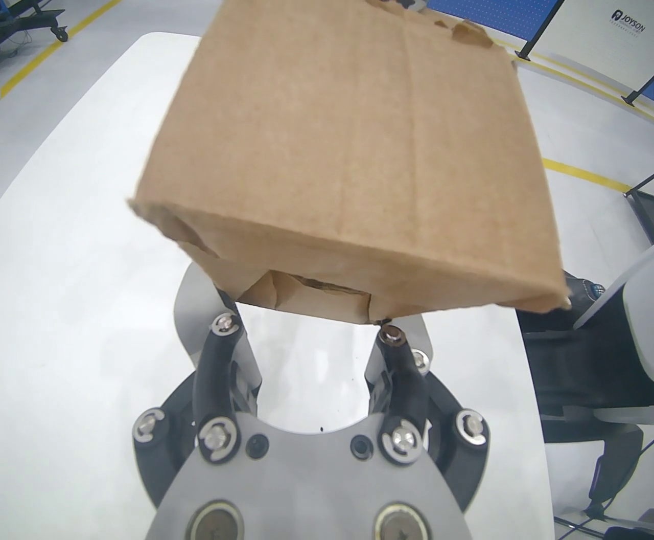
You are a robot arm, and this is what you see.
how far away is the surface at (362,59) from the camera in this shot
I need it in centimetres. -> approximately 5.3 centimetres
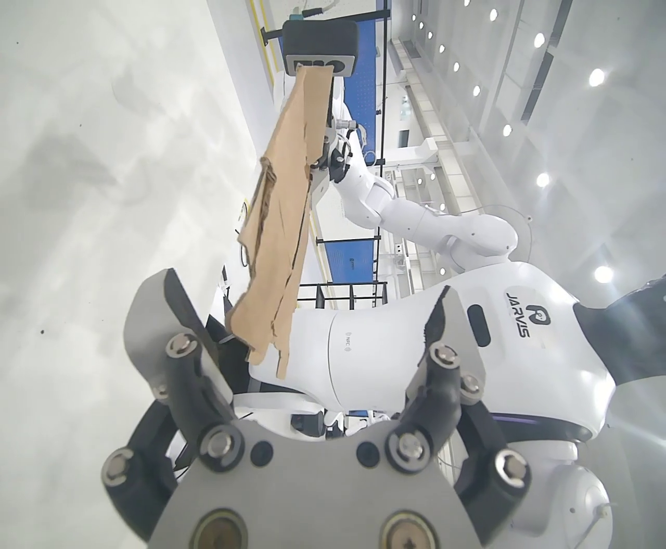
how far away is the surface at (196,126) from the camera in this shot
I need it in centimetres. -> approximately 40.3 centimetres
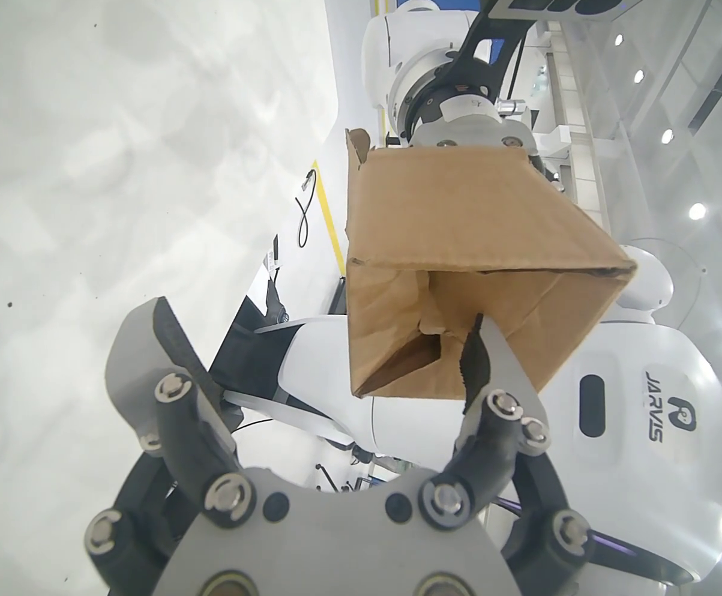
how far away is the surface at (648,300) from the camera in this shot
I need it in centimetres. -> approximately 42.1 centimetres
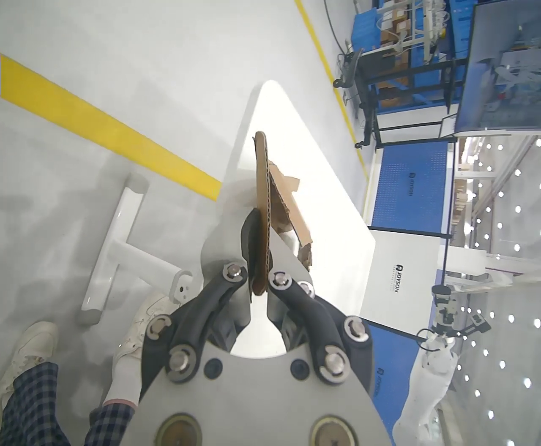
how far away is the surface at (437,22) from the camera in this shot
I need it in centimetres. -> approximately 162.6 centimetres
